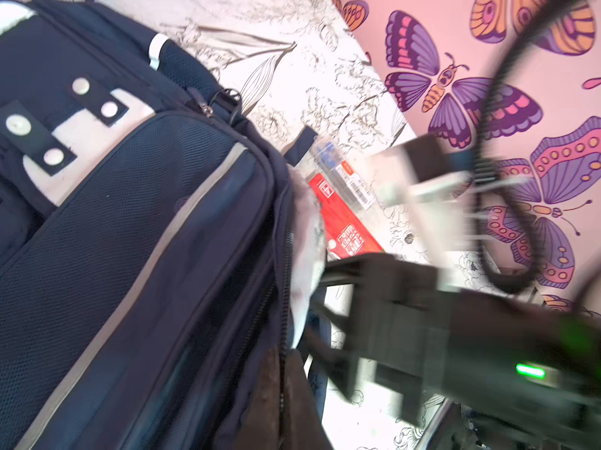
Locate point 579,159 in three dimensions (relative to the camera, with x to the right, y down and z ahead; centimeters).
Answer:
(42.2, -9.4, 41.4)

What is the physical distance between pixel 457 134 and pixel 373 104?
0.173 meters

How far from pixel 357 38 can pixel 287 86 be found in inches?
10.71

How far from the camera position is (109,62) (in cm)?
22.9

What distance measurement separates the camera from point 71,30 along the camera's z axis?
8.69 inches

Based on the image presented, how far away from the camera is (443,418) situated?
37.8cm

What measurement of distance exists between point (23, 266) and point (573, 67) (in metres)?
0.652

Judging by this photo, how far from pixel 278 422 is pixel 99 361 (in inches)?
6.73

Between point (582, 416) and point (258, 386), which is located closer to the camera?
point (258, 386)

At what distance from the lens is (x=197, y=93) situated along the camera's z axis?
0.259 meters

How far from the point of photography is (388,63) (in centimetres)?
54.3

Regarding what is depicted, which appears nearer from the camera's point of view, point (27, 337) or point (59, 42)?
point (27, 337)

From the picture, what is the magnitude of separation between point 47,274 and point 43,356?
0.051 m

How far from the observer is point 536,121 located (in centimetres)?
42.6

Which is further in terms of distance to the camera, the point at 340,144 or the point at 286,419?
the point at 340,144

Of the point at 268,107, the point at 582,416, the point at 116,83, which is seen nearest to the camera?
the point at 582,416

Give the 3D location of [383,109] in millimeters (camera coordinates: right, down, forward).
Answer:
(163, -217, 513)

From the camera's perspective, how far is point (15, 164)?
0.181m

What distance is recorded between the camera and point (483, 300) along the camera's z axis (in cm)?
13.9

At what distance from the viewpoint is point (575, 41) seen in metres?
0.362

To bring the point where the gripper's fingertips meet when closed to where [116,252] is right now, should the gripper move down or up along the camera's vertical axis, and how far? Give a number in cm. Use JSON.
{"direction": "up", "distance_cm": 2.9}

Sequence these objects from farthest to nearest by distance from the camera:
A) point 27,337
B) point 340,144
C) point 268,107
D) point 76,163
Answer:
point 340,144, point 268,107, point 76,163, point 27,337

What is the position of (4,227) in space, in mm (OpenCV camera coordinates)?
(-215, 1, 168)

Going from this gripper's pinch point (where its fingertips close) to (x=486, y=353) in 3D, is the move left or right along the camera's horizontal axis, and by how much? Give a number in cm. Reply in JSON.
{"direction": "right", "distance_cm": 9.1}

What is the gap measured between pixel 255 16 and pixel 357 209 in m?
0.361

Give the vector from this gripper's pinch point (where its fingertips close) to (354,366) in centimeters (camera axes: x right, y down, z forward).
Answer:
(3.2, 1.4, 2.8)

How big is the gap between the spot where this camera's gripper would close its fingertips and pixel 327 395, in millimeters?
266
